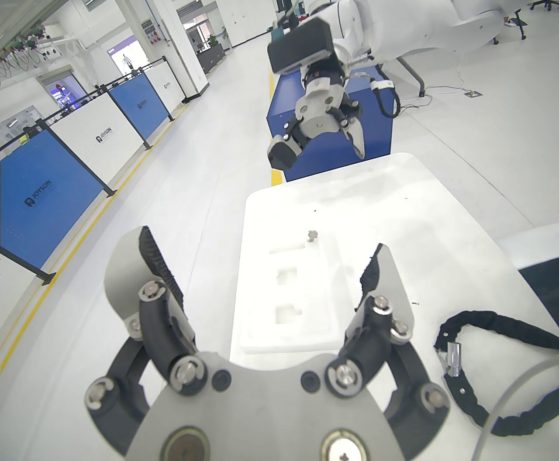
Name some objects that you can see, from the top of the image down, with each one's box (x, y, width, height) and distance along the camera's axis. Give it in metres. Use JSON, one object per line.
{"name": "white partition panel", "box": [145, 61, 41, 52], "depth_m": 4.586}
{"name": "blue box", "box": [267, 66, 127, 115], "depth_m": 0.771}
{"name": "blue partition panel", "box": [110, 74, 58, 65], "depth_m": 3.855}
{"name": "white partition panel", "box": [51, 93, 91, 90], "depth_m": 3.052}
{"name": "small metal part", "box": [138, 280, 27, 22], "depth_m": 0.083}
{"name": "small metal part", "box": [446, 342, 16, 35], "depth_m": 0.296}
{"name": "small metal part", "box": [169, 356, 36, 36], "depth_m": 0.058}
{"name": "small metal part", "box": [327, 360, 35, 37], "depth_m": 0.057}
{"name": "small metal part", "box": [211, 369, 20, 23], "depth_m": 0.059}
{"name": "small metal part", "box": [300, 371, 20, 22], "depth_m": 0.060}
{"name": "small metal part", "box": [84, 377, 30, 33], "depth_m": 0.061}
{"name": "small metal part", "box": [159, 427, 51, 34], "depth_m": 0.047}
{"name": "small metal part", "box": [321, 430, 47, 31], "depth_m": 0.047}

